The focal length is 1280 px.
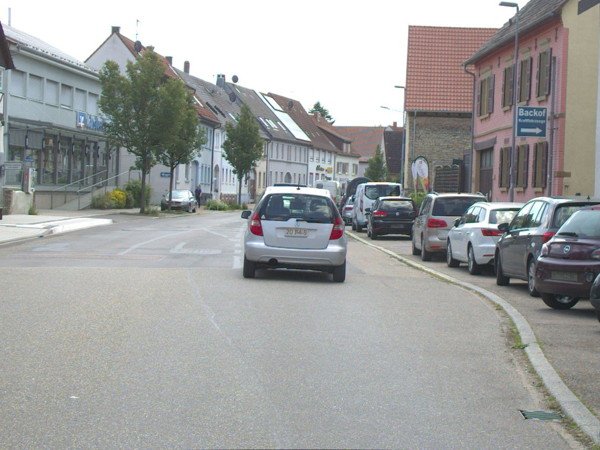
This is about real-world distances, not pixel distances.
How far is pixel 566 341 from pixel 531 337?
2.04 feet

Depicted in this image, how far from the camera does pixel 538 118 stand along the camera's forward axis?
137 ft

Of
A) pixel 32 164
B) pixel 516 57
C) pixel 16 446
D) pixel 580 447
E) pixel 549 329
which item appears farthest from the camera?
pixel 32 164

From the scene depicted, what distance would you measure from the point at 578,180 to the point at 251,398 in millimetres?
33290

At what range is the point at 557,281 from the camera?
17.2m

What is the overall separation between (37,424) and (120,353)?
360 cm

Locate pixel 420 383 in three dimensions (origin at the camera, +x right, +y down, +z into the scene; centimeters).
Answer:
(98, 129, 1049)

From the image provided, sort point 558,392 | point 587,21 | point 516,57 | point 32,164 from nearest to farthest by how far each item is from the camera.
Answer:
point 558,392, point 587,21, point 516,57, point 32,164

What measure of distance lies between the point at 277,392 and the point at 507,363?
126 inches

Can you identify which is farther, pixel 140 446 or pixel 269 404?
pixel 269 404

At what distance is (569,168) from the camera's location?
4154 centimetres

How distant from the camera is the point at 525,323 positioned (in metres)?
16.0

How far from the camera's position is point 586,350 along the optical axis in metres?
13.3

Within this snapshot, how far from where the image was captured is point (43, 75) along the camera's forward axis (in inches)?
2645

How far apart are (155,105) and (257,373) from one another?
5981cm

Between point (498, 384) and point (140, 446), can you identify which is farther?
point (498, 384)

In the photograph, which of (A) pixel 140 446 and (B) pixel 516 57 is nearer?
(A) pixel 140 446

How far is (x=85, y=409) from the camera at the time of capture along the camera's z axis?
28.9 ft

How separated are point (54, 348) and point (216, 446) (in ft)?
15.3

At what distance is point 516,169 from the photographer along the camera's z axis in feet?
164

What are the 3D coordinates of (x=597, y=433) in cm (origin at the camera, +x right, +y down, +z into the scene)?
(193, 135, 839)

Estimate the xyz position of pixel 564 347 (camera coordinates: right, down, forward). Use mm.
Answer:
(2767, 1271, 13483)

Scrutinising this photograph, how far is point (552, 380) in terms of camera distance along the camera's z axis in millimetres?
10913
